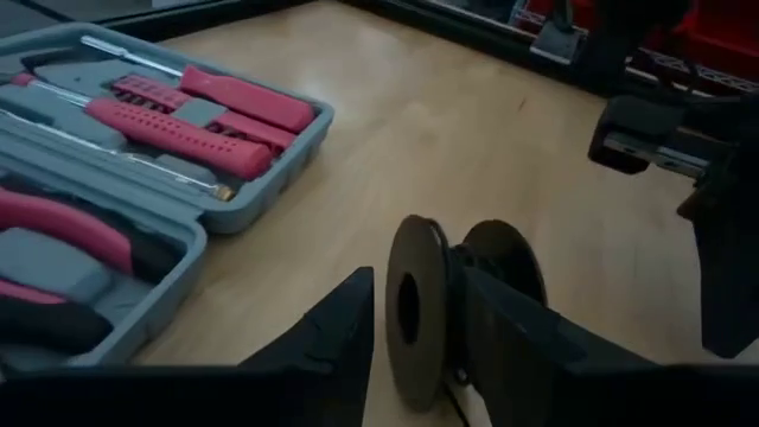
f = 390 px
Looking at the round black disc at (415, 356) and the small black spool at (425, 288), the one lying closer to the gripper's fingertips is the small black spool.
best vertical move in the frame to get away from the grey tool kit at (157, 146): down
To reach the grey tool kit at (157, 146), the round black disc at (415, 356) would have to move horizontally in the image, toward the left.
